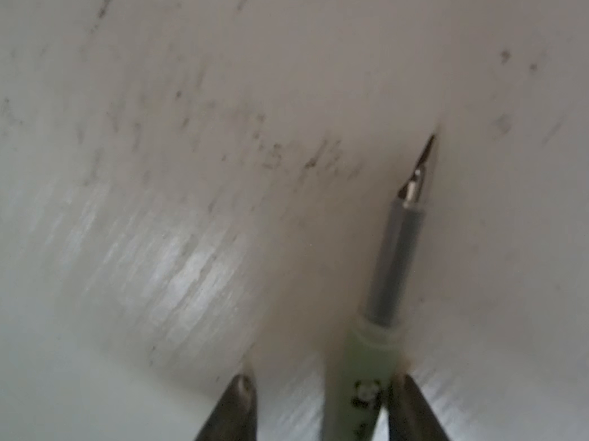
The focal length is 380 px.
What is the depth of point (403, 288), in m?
0.09
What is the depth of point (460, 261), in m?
0.09
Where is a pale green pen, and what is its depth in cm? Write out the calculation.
Location: (371, 349)
Endpoints: (353, 323), (399, 338)
Apparent size = √((399 - 353)² + (338 - 323)²) = 48 px
Real size ≈ 1.2 cm
Distance from the camera = focal length × real size / apparent size = 380 × 1.2 / 48 = 9.5 cm
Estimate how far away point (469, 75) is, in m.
0.08
